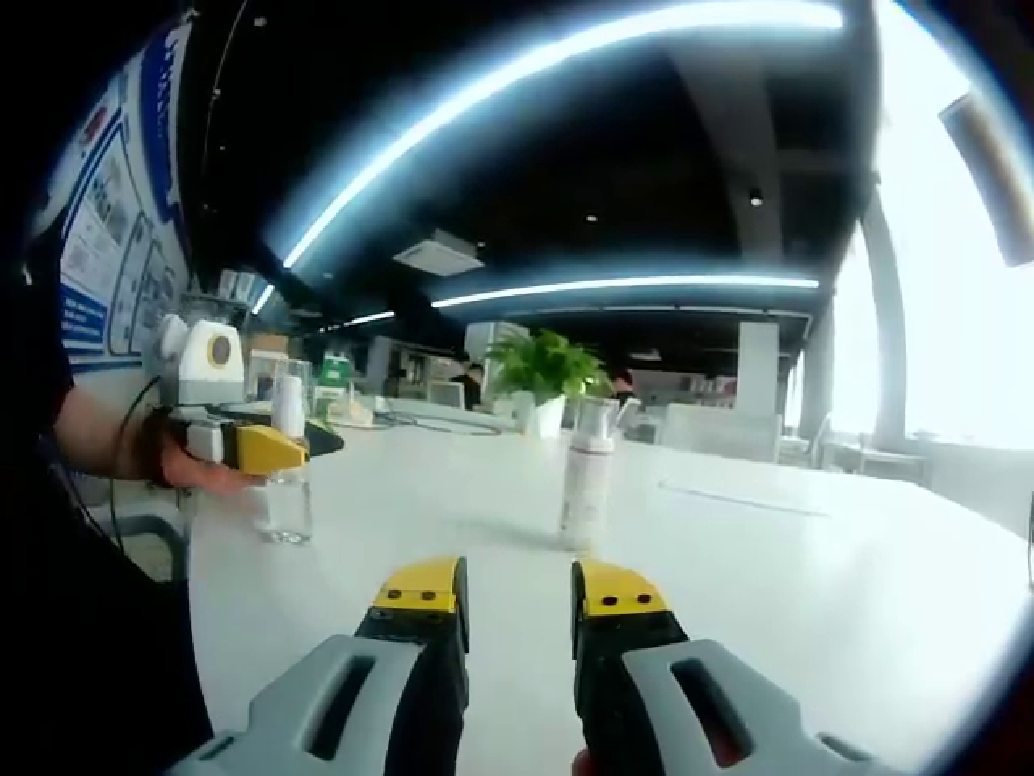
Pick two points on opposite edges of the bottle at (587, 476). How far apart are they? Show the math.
True size ≈ 3.4 cm
Opposite edges: (566, 474), (610, 479)
Size in pixels = √((610 − 566)² + (479 − 474)²) = 44 px
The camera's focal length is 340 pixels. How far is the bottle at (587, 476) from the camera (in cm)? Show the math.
Depth = focal length × true size ÷ size in pixels = 340 × 3.4 ÷ 44 = 26.3 cm
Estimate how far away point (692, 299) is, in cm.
430.2
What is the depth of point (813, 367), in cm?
369.1
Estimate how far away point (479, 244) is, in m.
3.736
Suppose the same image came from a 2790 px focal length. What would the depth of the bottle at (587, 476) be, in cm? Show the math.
Depth = focal length × true size ÷ size in pixels = 2790 × 3.4 ÷ 44 = 215.6 cm
